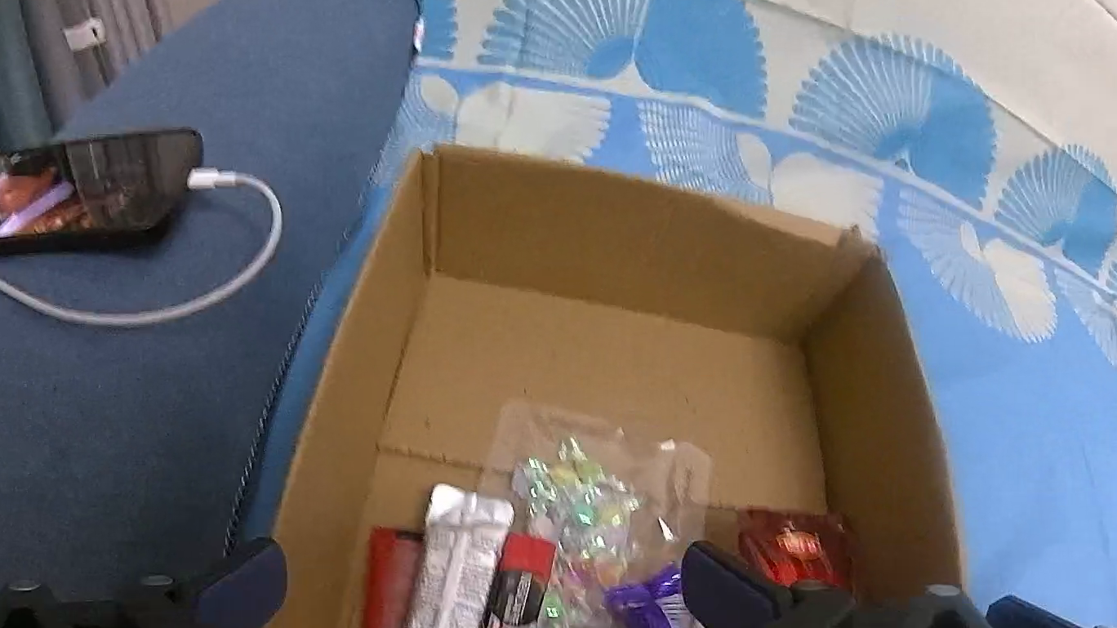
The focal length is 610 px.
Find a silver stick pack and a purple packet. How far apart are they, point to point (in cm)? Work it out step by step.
Silver stick pack: pixel (442, 595), depth ≈ 27.0 cm
Purple packet: pixel (647, 618), depth ≈ 25.7 cm
Gap across the image ≈ 9.4 cm
Depth gap = 27.0 - 25.7 = 1.3 cm
Straight-line distance = √(gap across the image² + depth gap²) = √(9.4² + 1.3²) = 9.5 cm
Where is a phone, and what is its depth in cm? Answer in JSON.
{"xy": [64, 193], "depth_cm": 23.1}
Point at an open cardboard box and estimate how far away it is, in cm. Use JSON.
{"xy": [889, 390], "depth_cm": 28.1}
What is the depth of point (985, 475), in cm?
36.9
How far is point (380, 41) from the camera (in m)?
0.431
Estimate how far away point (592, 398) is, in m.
0.358
